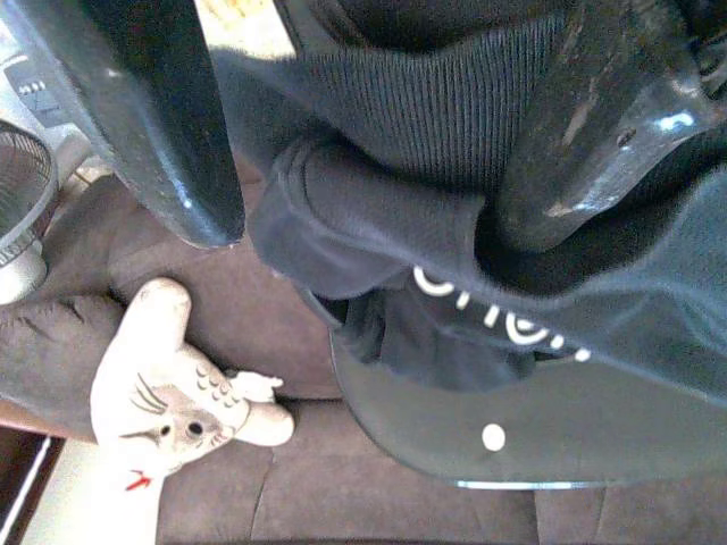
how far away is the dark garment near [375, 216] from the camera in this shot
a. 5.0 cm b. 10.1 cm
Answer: b.
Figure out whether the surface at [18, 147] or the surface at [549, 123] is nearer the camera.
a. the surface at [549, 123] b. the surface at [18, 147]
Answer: a.
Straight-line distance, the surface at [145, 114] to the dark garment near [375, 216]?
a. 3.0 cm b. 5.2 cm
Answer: b.
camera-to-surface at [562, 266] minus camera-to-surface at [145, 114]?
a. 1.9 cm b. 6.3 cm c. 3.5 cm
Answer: c.
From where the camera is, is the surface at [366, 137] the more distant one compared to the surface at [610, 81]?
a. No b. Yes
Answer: b.
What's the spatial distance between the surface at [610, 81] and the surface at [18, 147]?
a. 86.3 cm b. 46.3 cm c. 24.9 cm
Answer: a.
